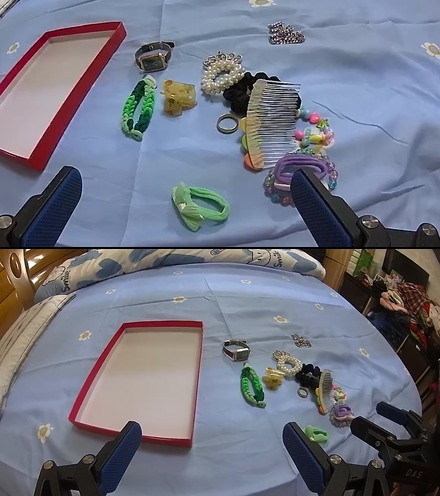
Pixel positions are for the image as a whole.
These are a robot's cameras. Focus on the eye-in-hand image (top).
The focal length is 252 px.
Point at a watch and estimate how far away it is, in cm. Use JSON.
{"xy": [153, 56], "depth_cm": 35.0}
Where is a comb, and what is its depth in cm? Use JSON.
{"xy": [273, 126], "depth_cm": 23.5}
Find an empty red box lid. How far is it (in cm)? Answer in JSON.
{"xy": [114, 36], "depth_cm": 40.1}
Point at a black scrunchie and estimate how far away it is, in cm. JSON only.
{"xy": [240, 92], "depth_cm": 27.6}
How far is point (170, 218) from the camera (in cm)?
20.2
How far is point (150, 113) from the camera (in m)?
0.29
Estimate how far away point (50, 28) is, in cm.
54.0
